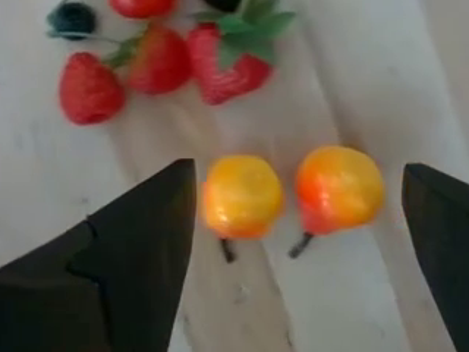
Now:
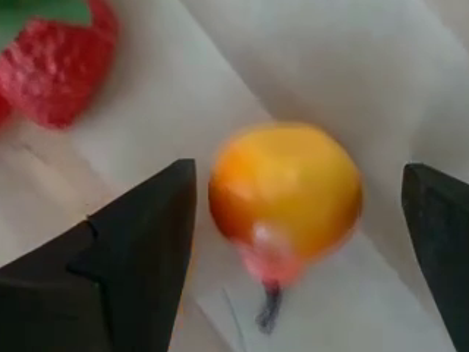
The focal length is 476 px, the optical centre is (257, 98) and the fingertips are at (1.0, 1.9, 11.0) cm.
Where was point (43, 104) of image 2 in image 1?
[217, 93]
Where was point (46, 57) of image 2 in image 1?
[243, 75]
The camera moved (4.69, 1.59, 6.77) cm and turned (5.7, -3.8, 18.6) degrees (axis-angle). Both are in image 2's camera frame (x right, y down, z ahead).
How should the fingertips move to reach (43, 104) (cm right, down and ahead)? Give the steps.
Match in image 1: (217, 93)
Lens distortion: small
Corrected for the turn = (217, 93) rotated by (-5.7, 3.8, -18.6) degrees = (256, 148)
Parallax in x = 256 - 43 = 213 px
Pixels from centre = 256 - 257 = -1 px
Depth = (focal length * move right - pixels from centre * move ahead) / parallax = (476 * 4.69 - (-1) * 6.77) / 213 = (2232.44 - (-6.77)) / 213 = 2239.21 / 213 = 10.5 cm
Right of the camera = (x - centre x) * depth / focal length = (43 - 257) * 10.5 / 476 = -4.7 cm
Down from the camera = (y - centre y) * depth / focal length = (104 - 98) * 10.5 / 476 = 0.1 cm
From the fingertips = (right, down, depth) - fingertips = (-4.7, 0.1, 10.5) - (1.0, 1.9, 11.0) = (-5.7, -1.8, -0.5) cm
Between the fingers? no
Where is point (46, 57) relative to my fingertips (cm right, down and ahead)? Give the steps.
Match in image 1: (243, 75)
Lens distortion: small
Corrected for the turn = (243, 75) rotated by (-5.7, 3.8, -18.6) degrees = (275, 122)
Parallax in x = 275 - 46 = 229 px
Pixels from centre = 275 - 257 = 18 px
Depth = (focal length * move right - pixels from centre * move ahead) / parallax = (476 * 4.69 - 18 * 6.77) / 229 = (2232.44 - 121.86) / 229 = 2110.58 / 229 = 9.2 cm
Right of the camera = (x - centre x) * depth / focal length = (46 - 257) * 9.2 / 476 = -4.1 cm
Down from the camera = (y - centre y) * depth / focal length = (57 - 98) * 9.2 / 476 = -0.8 cm
From the fingertips = (right, down, depth) - fingertips = (-4.1, -0.8, 9.2) - (1.0, 1.9, 11.0) = (-5.1, -2.7, -1.8) cm
Between the fingers? no
